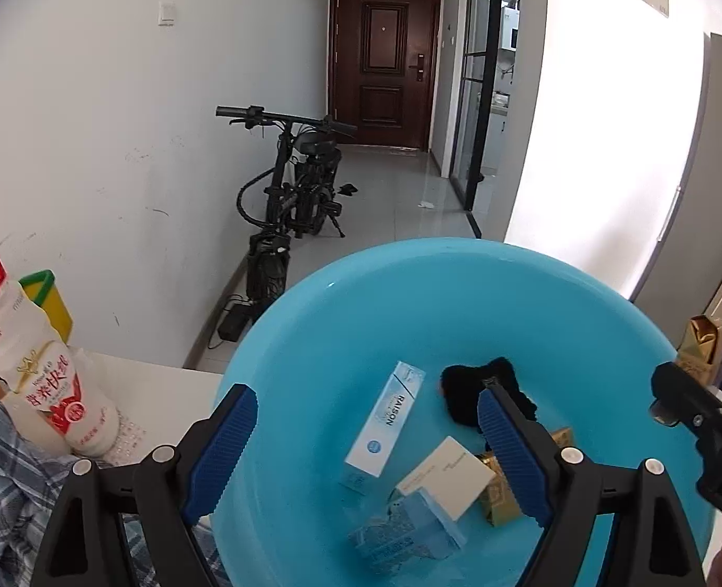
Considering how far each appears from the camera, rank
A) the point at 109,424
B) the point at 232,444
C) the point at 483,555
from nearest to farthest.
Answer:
the point at 232,444 < the point at 483,555 < the point at 109,424

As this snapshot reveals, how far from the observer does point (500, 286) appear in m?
0.248

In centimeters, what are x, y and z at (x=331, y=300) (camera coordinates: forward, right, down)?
(21.2, -1.9, 0.5)

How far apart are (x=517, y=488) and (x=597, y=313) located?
0.677 feet

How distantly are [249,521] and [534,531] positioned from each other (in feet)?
0.673

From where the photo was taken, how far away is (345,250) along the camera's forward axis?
1.743 m

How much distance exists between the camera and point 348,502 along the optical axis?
0.581ft

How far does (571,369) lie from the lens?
0.225 m

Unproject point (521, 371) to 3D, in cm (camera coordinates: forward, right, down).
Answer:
(25.3, 14.2, 6.8)

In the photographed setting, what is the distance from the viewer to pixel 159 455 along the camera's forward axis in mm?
64

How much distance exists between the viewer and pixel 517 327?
0.250 m

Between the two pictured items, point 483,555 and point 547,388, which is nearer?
point 483,555

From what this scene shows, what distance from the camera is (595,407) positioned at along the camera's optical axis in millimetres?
199

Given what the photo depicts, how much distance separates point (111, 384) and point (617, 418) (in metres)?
0.485

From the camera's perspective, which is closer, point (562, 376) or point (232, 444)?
point (232, 444)

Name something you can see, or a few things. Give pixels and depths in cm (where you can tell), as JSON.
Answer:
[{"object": "slim white-blue box", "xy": [387, 418]}, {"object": "white box", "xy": [447, 475]}, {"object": "gold cigarette pack", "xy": [499, 499], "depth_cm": 17.5}, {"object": "light-blue snack packet", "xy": [405, 528]}, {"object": "white table", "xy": [159, 392], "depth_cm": 27.1}, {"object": "yellow-green container", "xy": [49, 297]}]

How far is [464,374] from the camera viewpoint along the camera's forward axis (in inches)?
9.91

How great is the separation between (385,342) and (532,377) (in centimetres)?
13.7
